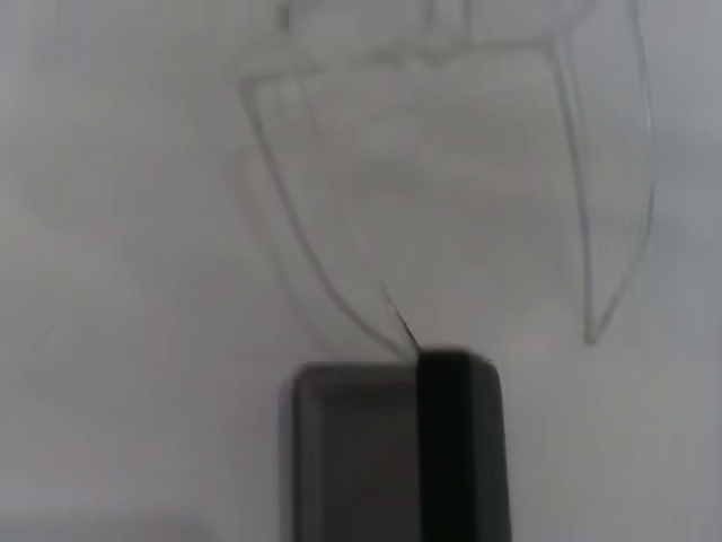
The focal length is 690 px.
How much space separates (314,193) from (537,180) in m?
0.100

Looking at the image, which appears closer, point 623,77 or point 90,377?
point 90,377

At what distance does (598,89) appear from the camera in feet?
1.047

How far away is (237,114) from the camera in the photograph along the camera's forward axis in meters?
0.303

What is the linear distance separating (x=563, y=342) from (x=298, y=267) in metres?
0.117

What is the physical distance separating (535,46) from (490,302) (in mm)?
123

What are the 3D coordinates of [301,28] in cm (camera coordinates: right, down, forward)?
(-2.3, -11.2, 31.4)

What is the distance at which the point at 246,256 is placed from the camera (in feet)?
0.955

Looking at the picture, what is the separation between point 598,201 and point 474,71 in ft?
0.267

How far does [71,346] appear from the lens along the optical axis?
0.278 metres

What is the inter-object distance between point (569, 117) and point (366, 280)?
121 mm

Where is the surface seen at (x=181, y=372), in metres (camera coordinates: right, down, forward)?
(-0.070, 0.039, 0.279)

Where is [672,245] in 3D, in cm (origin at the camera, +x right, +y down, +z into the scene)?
(14.1, -1.3, 30.7)

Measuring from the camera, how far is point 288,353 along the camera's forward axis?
28.4 cm

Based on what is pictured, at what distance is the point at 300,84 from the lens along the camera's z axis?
309mm

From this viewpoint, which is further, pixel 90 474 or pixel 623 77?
pixel 623 77

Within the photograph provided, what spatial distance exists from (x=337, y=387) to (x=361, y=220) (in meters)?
0.072

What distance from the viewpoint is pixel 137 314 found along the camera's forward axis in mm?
283

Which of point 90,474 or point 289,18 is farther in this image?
point 289,18

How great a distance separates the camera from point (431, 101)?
0.312 m

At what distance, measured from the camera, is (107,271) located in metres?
0.285
